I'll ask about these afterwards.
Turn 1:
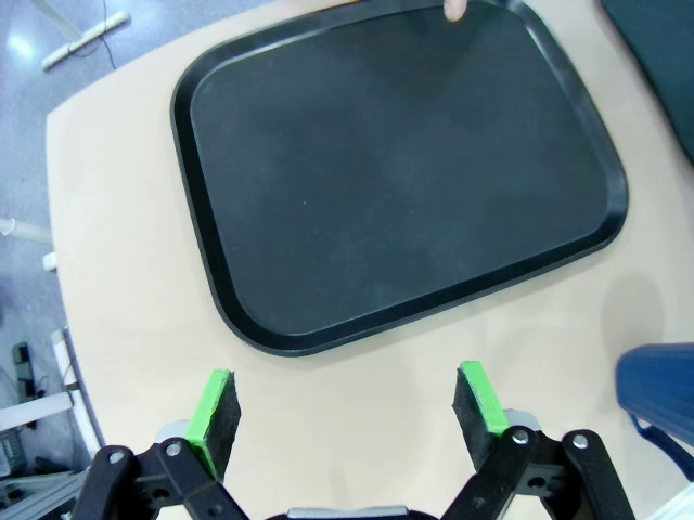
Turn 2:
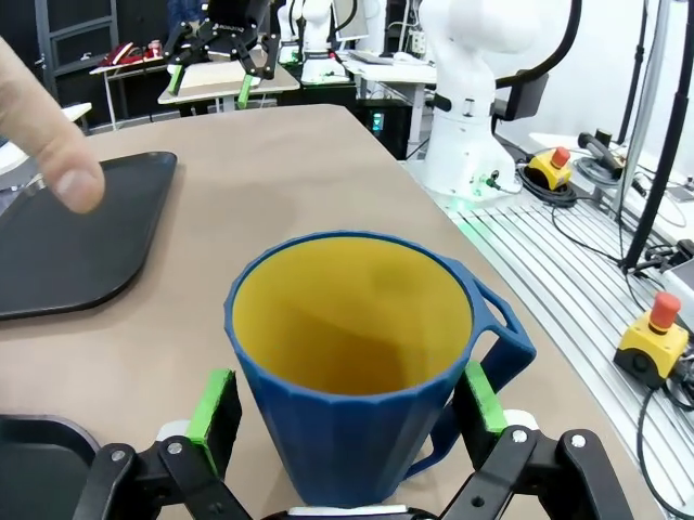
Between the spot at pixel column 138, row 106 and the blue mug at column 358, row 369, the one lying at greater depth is the spot at pixel column 138, row 106.
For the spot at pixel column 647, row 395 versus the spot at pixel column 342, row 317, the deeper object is the spot at pixel column 647, row 395.
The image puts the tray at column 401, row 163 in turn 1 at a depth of 28.3 centimetres.
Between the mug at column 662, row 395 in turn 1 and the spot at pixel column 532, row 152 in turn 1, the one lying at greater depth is the spot at pixel column 532, row 152 in turn 1.
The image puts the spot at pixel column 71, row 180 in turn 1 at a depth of 29.6 centimetres.
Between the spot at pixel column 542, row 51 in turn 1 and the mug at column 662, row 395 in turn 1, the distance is 30.4 centimetres.
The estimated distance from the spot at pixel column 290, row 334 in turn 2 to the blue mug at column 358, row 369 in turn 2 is 3.8 centimetres.
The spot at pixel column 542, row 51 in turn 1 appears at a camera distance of 28.9 centimetres.
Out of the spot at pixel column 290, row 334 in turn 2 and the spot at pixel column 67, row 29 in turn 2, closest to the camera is the spot at pixel column 290, row 334 in turn 2.
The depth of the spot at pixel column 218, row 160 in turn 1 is 28.8 centimetres.
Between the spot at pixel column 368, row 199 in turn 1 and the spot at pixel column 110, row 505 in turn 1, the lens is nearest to the spot at pixel column 110, row 505 in turn 1.
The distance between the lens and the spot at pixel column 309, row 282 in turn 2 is 15.1 centimetres.
